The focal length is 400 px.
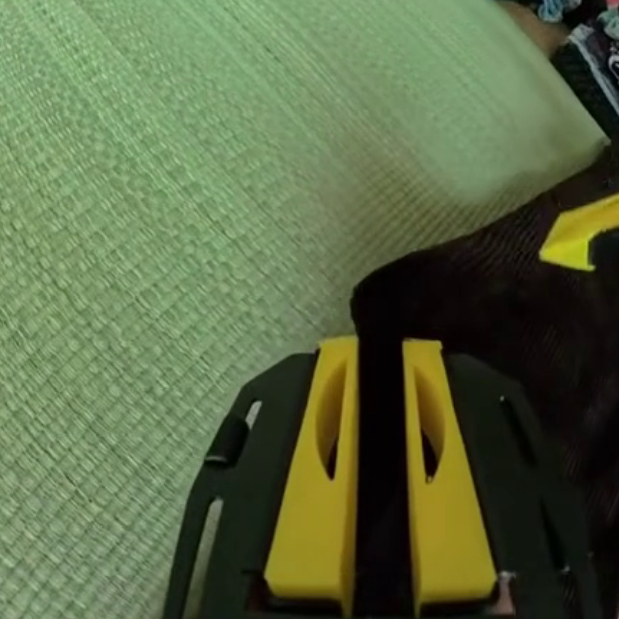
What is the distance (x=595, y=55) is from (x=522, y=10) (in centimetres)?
27.2

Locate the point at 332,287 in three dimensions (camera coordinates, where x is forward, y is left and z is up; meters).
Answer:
(0.252, -0.014, 0.013)

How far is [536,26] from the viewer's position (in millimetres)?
727

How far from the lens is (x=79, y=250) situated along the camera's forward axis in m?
0.199

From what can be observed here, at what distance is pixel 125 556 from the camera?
6.19 inches

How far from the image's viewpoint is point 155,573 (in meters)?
0.159

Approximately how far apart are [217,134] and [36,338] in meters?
0.165

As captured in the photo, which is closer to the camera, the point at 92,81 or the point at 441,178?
the point at 92,81

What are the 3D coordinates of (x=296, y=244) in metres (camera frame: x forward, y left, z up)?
(0.252, 0.008, 0.040)

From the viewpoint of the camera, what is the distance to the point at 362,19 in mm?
385

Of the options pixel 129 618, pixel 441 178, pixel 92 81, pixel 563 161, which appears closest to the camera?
pixel 129 618

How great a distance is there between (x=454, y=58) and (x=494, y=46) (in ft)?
0.552

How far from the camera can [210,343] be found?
21.1cm

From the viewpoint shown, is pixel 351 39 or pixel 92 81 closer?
pixel 92 81

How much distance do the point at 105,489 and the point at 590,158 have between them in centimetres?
75.6

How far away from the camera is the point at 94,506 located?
161 mm

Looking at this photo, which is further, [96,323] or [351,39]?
[351,39]

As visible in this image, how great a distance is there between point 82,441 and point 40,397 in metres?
0.029

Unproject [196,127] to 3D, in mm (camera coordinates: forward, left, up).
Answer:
(252, 77, 120)

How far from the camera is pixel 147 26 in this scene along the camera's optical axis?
0.866 ft

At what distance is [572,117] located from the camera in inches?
22.80

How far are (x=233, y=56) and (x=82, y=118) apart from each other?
129 millimetres

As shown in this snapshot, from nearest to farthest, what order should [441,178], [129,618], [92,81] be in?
[129,618] < [92,81] < [441,178]
